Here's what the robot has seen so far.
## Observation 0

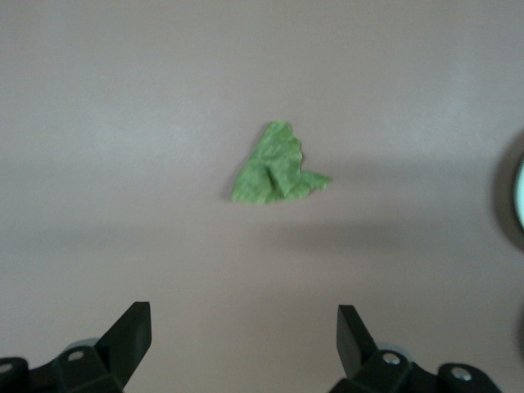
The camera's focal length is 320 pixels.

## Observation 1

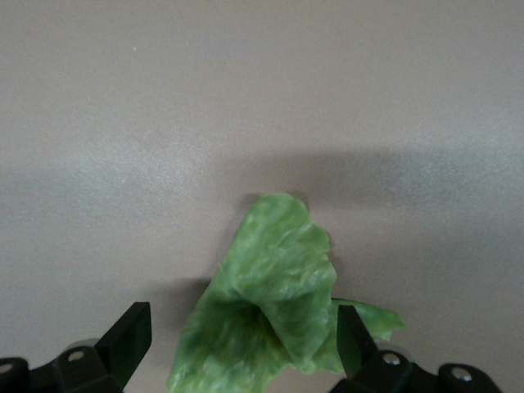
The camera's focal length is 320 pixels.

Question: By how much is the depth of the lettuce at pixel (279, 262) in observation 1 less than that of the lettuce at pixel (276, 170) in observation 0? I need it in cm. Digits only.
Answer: 25.2

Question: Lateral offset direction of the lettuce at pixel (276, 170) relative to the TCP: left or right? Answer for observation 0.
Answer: right

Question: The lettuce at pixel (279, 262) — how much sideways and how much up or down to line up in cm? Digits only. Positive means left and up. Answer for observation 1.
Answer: (-1.8, 2.9)

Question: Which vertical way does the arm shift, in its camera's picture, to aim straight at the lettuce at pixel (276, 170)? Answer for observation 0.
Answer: up

